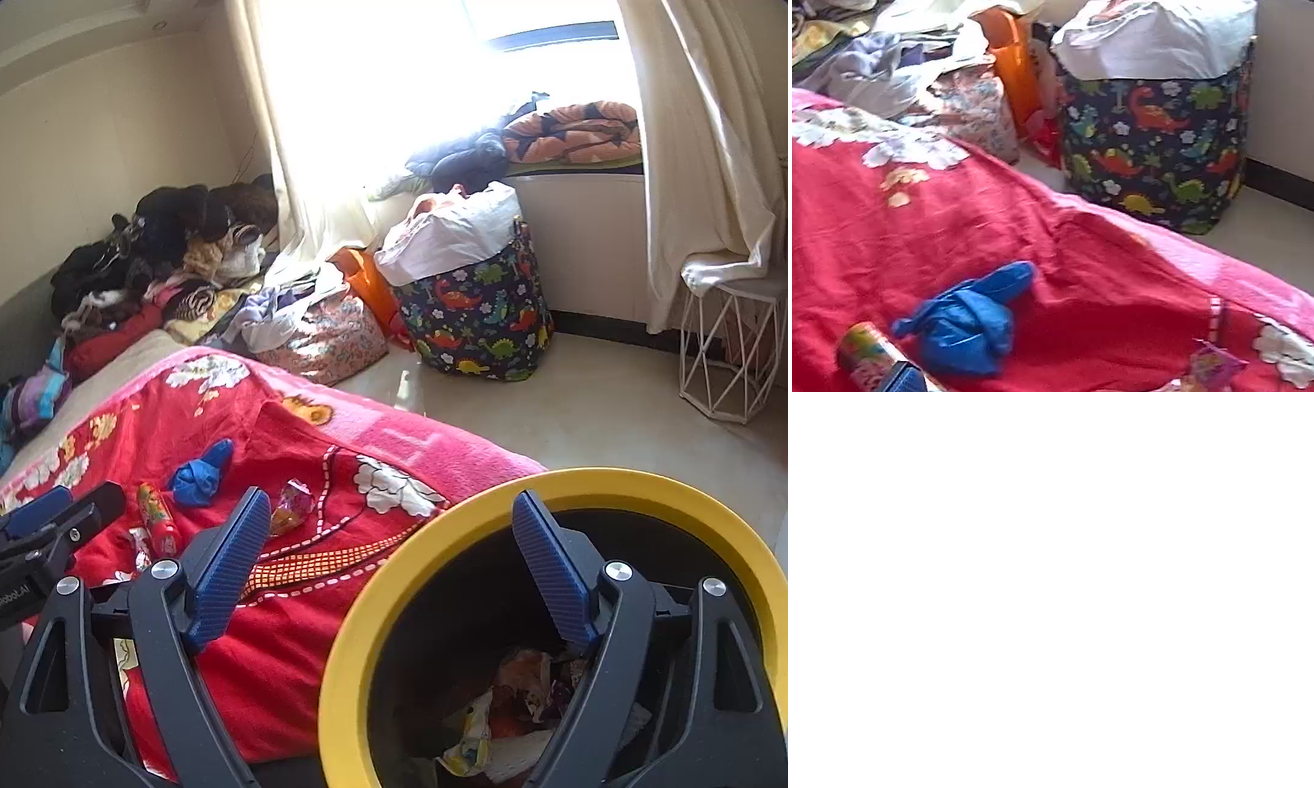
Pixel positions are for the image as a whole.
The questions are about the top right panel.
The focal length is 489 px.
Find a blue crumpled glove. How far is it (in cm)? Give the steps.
Pixel: (969, 320)
Endpoints: (955, 285), (1000, 369)
Span in the image = sqrt((1000 - 955)^2 + (369 - 285)^2) = 95 px
True span: about 5.4 cm
Depth = focal length * true span / span in the image = 489 * 5.4 / 95 = 27.8 cm
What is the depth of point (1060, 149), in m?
1.407
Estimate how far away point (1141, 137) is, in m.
1.162
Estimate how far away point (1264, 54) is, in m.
1.328
